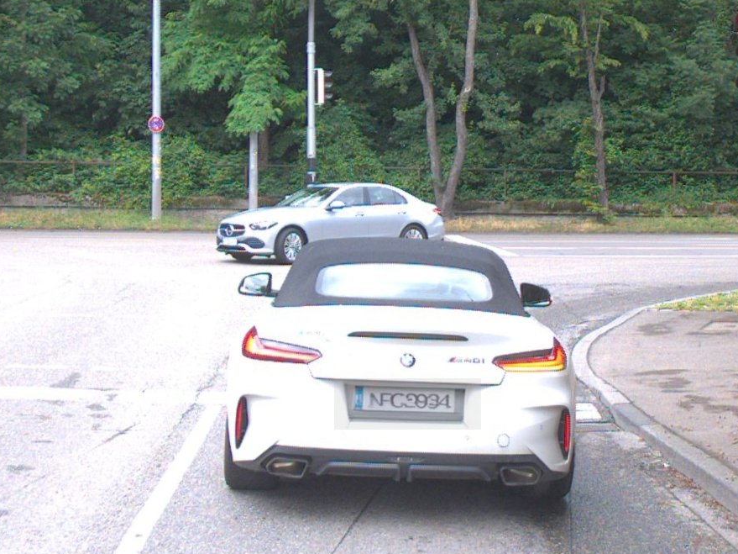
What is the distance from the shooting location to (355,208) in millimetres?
25637

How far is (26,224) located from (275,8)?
30.1 ft

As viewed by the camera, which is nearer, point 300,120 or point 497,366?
point 497,366

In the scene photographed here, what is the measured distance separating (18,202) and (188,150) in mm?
5039

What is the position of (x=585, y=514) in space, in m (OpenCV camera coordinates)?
(1.08, 1.12, 6.81)

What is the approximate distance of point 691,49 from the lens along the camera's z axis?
38.2 m

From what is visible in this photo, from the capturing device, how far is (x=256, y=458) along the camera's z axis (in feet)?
21.6

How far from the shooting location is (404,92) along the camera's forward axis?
38940mm

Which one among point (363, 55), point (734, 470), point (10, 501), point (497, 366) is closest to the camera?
point (497, 366)

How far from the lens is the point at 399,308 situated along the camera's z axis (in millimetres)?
6932

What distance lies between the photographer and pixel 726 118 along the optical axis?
4005 centimetres

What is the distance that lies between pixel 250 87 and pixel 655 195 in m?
12.2

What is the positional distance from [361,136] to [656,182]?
8844 millimetres

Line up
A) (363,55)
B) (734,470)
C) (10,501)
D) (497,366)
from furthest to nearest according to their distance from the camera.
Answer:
(363,55), (734,470), (10,501), (497,366)

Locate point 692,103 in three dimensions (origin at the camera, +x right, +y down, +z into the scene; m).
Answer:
(9.24, -4.70, 38.50)

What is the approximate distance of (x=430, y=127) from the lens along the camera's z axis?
38691 millimetres

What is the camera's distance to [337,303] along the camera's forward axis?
707 centimetres

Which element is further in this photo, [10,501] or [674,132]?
[674,132]

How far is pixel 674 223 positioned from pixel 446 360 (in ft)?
108

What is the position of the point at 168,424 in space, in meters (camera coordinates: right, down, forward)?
(-1.37, 0.95, 9.34)

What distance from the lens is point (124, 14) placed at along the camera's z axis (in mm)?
47992

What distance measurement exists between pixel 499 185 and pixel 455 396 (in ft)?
110
